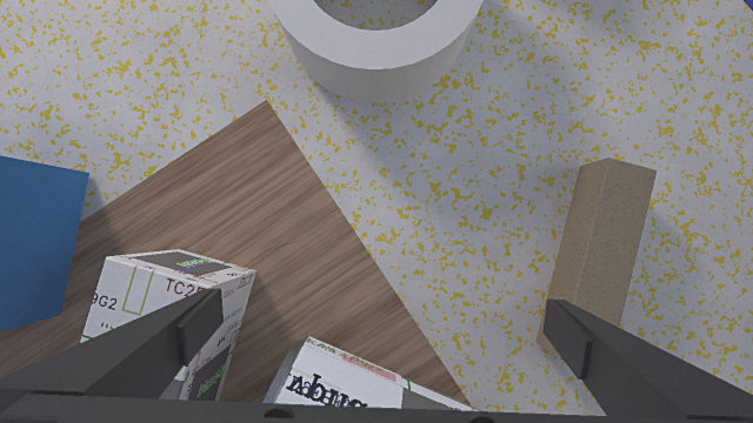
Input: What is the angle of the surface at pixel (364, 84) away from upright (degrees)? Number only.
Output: 0
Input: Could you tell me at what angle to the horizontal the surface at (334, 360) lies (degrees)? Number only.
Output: 79
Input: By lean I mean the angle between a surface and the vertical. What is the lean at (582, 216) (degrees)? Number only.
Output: 0
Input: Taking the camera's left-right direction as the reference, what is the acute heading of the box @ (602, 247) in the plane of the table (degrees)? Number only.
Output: 75
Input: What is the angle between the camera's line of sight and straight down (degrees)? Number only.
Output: 3
